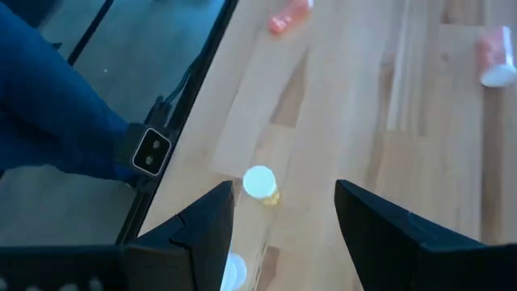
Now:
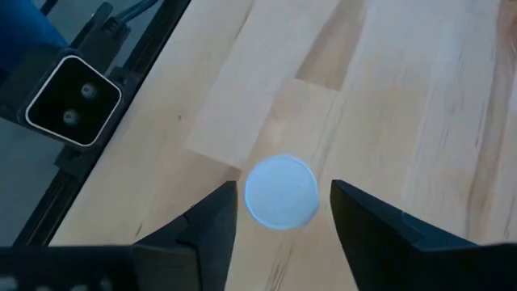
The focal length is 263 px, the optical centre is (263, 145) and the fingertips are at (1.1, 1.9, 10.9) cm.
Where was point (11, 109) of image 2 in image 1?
[127, 159]
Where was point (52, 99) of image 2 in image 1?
[142, 151]
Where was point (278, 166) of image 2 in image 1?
[260, 169]
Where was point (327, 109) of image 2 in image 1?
[288, 139]
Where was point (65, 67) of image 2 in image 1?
[147, 135]
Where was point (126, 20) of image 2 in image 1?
[169, 101]
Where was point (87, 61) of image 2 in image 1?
[156, 129]
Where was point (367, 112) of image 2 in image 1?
[311, 139]
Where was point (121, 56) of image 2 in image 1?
[167, 121]
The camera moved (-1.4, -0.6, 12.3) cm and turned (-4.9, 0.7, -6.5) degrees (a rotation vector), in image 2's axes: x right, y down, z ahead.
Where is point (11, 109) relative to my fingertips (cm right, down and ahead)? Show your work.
In image 1: (127, 159)
Lens distortion: small
Corrected for the turn = (127, 159) rotated by (4.9, -0.7, 6.5) degrees = (123, 121)
Shift in x = 123 − 11 = 112 px
Pixels from centre = 123 − 263 = -140 px
Depth = (focal length × move right − pixels from centre × move ahead) / shift = (263 × (-1.4) − (-140) × 12.3) / 112 = (-368.2 − (-1722)) / 112 = 1353.8 / 112 = 12.1 cm
Right of the camera ≈ -11.8 cm
Down from the camera ≈ -1.7 cm
Offset = (right, down, depth) − fingertips = (-11.8, -1.7, 12.1) − (1.1, 1.9, 10.9) = (-12.9, -3.6, 1.2) cm
Between the fingers? no
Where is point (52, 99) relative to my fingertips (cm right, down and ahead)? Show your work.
In image 1: (142, 151)
Lens distortion: small
Corrected for the turn = (142, 151) rotated by (4.9, -0.7, 6.5) degrees = (139, 114)
Shift in x = 139 − 52 = 87 px
Pixels from centre = 139 − 263 = -124 px
Depth = (focal length × move right − pixels from centre × move ahead) / shift = (263 × (-1.4) − (-124) × 12.3) / 87 = (-368.2 − (-1525.2)) / 87 = 1157 / 87 = 13.3 cm
Right of the camera = (x − centre x) × depth / focal length = (52 − 263) × 13.3 / 263 = -10.7 cm
Down from the camera = (y − centre y) × depth / focal length = (99 − 145) × 13.3 / 263 = -2.3 cm
Offset = (right, down, depth) − fingertips = (-10.7, -2.3, 13.3) − (1.1, 1.9, 10.9) = (-11.8, -4.2, 2.4) cm
Between the fingers? no
